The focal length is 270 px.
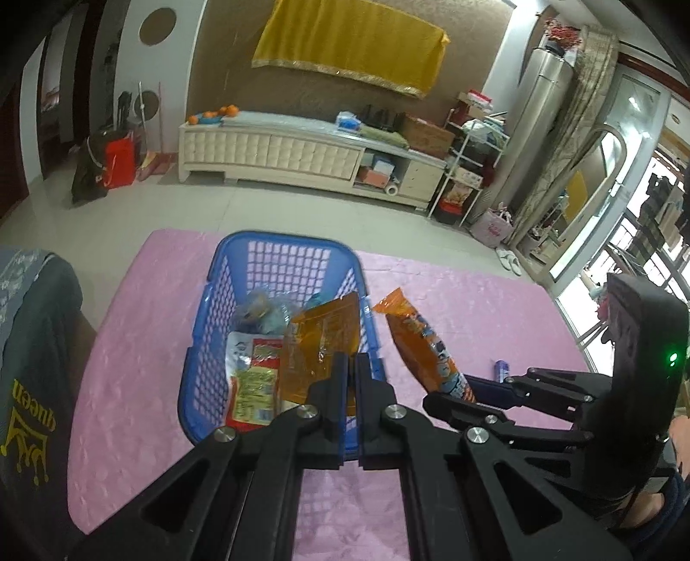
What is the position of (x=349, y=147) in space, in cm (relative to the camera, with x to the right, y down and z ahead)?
(0.6, -84.9, 142.6)

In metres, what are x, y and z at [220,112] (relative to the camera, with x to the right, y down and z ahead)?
(-0.781, -1.071, 1.199)

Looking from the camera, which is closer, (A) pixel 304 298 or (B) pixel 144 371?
(B) pixel 144 371

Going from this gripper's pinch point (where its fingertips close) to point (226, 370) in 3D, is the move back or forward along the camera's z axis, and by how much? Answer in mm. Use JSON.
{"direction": "forward", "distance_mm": 160}

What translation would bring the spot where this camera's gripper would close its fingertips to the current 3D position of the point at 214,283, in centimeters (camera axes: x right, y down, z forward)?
(-14.2, -4.2, 12.4)

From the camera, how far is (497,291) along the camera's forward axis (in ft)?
2.09

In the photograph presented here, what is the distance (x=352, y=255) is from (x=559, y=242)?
142.26 inches

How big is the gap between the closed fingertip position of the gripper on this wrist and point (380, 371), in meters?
0.12

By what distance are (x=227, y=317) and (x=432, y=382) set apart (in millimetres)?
270

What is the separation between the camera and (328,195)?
1.64 meters

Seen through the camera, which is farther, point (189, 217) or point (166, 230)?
point (189, 217)

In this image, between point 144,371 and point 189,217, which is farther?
point 189,217

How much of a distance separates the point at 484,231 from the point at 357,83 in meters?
1.41

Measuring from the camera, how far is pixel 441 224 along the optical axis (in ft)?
6.03

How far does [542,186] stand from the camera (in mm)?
1567

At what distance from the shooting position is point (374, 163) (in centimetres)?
156.2

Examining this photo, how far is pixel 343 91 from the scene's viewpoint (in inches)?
55.73

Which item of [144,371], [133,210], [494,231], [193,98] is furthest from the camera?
[494,231]

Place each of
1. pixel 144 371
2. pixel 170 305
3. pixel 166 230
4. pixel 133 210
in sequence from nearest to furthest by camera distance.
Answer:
pixel 144 371
pixel 170 305
pixel 166 230
pixel 133 210

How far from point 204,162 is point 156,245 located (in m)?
1.23

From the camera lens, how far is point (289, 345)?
16.2 centimetres

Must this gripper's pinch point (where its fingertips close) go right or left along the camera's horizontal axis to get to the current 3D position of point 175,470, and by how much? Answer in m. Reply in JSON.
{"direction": "left", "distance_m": 0.046}

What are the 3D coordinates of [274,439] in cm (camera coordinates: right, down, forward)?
(-2.1, 4.2, 6.4)

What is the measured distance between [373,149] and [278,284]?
57.42 inches

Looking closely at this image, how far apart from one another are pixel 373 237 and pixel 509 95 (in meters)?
1.68

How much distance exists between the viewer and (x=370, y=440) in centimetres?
6.9

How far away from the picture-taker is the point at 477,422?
123 mm
